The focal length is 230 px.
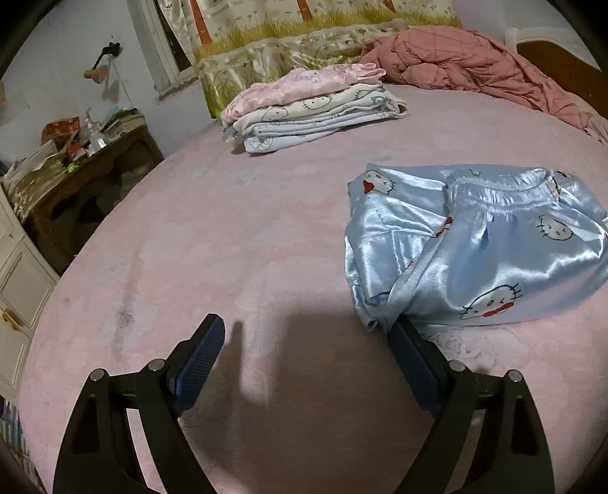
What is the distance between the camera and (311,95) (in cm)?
31.6

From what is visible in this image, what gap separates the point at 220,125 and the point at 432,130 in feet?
2.702

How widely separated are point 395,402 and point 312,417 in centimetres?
3.8

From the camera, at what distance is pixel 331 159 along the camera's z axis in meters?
0.277

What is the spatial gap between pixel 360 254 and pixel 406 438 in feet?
0.315

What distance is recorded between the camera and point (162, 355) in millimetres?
127

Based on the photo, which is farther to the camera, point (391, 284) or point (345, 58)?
point (345, 58)

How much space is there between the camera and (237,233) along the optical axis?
209 mm

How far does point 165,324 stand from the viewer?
14.8 centimetres

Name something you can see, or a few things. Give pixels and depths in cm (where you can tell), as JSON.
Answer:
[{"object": "bed", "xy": [228, 236], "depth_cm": 20.9}, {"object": "cluttered wooden table", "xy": [76, 163]}]

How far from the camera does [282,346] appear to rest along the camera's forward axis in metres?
0.118

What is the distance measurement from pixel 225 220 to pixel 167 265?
7.6cm

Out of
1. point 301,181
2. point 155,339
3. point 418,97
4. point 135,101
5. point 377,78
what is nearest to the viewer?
point 155,339

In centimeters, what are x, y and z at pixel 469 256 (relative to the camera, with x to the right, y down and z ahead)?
(8.4, 0.1, 9.5)

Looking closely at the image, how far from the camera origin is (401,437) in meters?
0.069

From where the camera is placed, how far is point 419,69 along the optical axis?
58.3cm

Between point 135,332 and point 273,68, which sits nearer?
point 135,332

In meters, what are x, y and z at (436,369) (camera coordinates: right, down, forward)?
(0.047, 0.041, 0.064)
